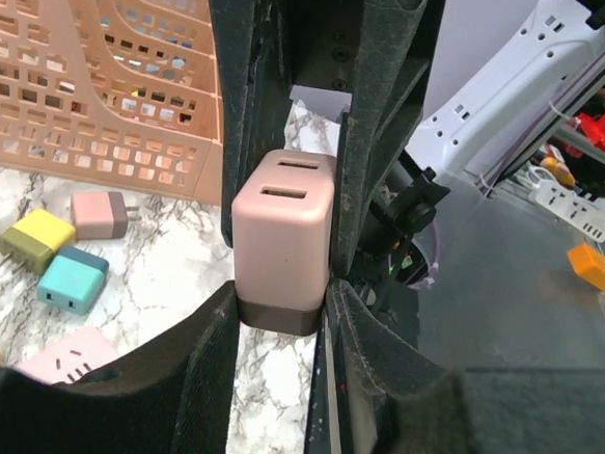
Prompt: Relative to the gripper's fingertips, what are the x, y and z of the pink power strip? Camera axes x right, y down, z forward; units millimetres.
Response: (-158, 70, 183)

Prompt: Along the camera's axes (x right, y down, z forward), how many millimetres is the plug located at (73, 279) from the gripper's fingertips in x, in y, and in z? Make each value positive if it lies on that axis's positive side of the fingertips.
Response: (-183, 19, 217)

